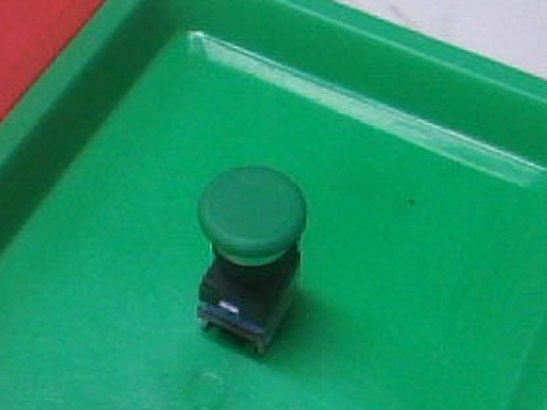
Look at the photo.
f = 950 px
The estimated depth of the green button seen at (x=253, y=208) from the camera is 12.8in.
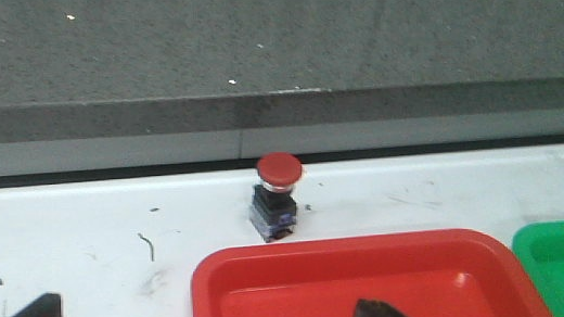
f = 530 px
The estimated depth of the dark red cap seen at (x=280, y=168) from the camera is 17.2in.
